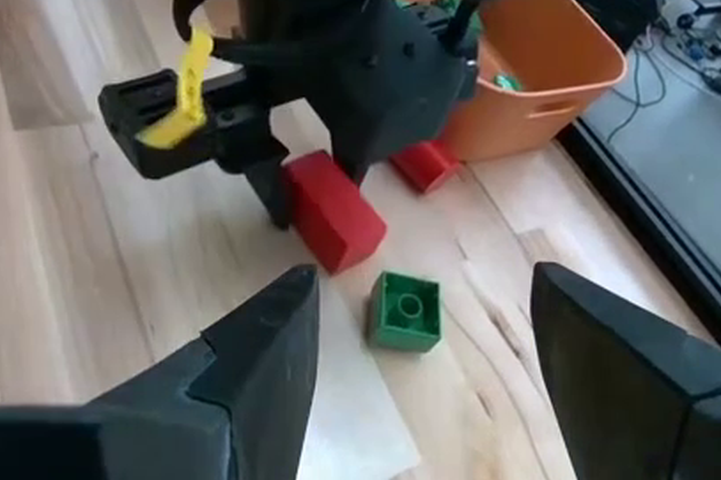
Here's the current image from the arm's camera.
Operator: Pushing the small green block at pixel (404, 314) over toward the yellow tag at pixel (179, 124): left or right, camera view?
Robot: left
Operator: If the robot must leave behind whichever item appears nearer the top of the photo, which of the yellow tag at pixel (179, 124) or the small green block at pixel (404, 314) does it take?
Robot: the small green block
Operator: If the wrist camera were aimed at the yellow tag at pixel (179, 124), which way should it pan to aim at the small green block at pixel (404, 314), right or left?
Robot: right
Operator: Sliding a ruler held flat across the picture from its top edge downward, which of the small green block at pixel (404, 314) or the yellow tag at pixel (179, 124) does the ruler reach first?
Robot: the yellow tag
